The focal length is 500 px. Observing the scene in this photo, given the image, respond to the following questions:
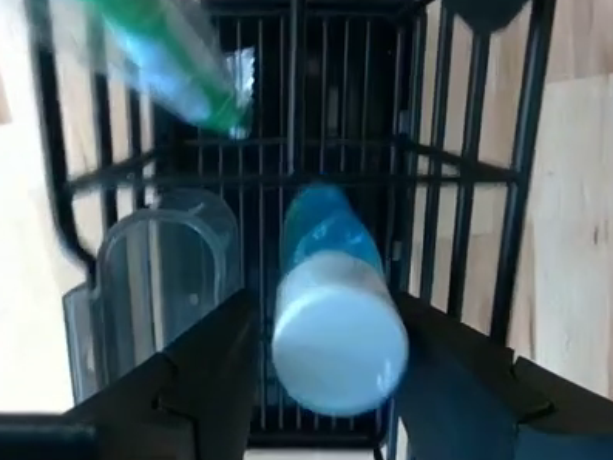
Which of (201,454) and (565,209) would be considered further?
(565,209)

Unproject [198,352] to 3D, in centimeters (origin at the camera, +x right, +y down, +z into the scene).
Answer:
(-1.6, 1.9, 7.5)

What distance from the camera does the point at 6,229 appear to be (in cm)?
18.4

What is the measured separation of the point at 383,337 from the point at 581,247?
13.8cm

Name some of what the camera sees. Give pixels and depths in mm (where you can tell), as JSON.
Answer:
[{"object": "white cap", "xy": [340, 351], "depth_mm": 78}, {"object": "wrapped green toothbrush", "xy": [144, 22]}]

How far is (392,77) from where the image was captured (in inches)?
6.64

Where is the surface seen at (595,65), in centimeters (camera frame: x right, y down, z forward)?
(9.5, -5.4, 17.0)

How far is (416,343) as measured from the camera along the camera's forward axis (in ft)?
0.287

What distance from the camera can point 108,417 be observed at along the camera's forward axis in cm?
5.6

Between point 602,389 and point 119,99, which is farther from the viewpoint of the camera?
point 602,389

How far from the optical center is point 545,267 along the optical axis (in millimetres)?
187

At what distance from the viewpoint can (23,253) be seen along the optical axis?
186mm

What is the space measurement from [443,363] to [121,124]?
14.8cm

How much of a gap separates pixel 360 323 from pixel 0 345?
18.0 centimetres

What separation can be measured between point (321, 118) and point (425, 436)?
11.3 cm

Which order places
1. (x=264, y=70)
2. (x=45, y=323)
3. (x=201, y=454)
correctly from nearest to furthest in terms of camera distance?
(x=201, y=454) → (x=264, y=70) → (x=45, y=323)

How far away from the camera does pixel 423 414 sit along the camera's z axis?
0.282ft

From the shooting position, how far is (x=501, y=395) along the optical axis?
0.064 m
